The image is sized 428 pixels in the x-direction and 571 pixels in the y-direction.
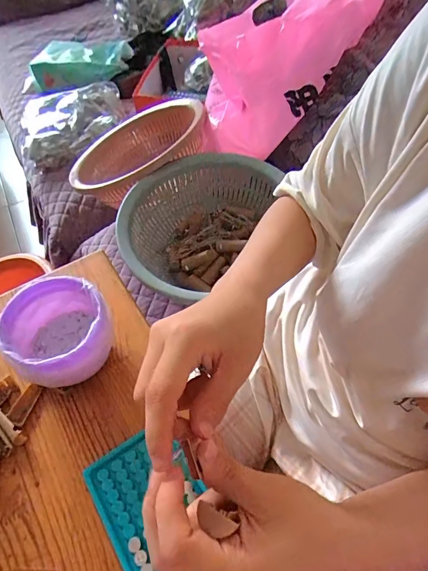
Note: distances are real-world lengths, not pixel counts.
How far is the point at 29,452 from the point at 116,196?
422mm

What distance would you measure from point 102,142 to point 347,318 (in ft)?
2.171

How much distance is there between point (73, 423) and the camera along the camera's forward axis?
1.285 ft

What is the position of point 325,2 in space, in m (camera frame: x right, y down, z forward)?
(0.179, -0.455, 0.604)

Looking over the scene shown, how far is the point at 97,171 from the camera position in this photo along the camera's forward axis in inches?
29.64

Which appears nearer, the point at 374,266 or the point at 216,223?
the point at 374,266

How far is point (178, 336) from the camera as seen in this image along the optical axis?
201 millimetres

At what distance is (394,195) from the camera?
0.263 metres

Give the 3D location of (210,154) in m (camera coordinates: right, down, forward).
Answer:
(-0.006, -0.217, 0.609)

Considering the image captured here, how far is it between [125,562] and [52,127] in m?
0.856

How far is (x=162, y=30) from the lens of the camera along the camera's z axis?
42.13 inches

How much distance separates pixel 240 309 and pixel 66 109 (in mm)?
821

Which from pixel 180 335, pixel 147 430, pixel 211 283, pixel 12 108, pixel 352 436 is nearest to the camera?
pixel 147 430

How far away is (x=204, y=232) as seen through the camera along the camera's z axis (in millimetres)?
598

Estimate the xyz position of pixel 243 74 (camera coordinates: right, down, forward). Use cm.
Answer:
(4.7, -34.2, 60.1)

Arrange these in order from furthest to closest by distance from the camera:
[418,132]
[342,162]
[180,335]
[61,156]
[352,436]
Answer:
1. [61,156]
2. [352,436]
3. [342,162]
4. [418,132]
5. [180,335]

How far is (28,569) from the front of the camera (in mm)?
313

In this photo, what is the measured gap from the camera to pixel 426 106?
222 mm

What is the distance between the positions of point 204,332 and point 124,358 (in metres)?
0.264

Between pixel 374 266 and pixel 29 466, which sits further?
pixel 29 466

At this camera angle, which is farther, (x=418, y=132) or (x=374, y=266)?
(x=374, y=266)

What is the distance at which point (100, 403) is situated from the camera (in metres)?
0.406

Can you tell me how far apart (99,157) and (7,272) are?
13.03 inches
